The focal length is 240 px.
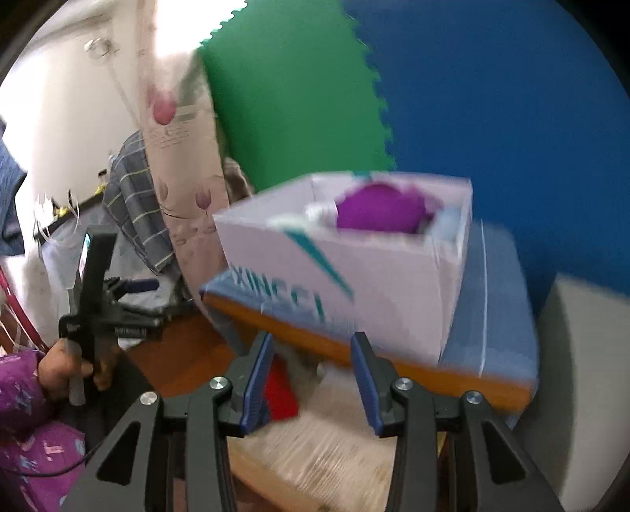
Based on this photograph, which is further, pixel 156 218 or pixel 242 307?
pixel 156 218

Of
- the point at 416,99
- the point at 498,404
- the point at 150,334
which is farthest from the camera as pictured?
the point at 416,99

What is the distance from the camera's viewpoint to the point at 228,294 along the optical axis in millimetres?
348

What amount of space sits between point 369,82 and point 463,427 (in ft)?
2.020

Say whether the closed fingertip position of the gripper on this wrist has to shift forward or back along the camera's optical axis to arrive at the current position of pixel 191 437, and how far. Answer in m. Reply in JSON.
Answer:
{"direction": "back", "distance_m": 0.079}

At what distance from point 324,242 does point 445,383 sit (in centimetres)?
17.1

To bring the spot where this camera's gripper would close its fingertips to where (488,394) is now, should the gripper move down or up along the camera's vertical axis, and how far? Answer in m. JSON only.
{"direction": "down", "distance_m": 0.077}

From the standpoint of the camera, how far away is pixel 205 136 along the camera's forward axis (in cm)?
66.6

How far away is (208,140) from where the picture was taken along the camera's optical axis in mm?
675

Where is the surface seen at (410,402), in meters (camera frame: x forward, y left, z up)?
(0.066, -0.032, -0.042)

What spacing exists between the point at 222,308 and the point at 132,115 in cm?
162.2

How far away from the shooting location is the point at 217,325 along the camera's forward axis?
1.448 feet

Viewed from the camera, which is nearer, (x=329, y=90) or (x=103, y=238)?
(x=103, y=238)

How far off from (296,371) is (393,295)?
12.42 inches

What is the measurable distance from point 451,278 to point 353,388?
0.323 metres

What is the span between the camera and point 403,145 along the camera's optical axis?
0.478 m

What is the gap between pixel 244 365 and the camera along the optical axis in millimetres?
91

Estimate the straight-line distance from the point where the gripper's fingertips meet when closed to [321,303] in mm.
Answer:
112

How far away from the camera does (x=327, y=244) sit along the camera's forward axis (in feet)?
0.629

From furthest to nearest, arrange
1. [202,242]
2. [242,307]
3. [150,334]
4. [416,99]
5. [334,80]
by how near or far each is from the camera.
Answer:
1. [202,242]
2. [334,80]
3. [416,99]
4. [242,307]
5. [150,334]

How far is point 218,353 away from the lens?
0.892 metres

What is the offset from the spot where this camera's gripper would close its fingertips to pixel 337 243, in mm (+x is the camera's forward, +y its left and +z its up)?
(55, -19, 58)

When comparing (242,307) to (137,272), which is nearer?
(242,307)

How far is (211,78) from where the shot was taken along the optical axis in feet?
2.169

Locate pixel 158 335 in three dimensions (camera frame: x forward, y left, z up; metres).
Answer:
(0.207, 0.156, -0.065)

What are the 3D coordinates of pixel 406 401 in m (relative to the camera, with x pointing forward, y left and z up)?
(0.067, -0.031, -0.043)

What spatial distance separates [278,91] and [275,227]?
609mm
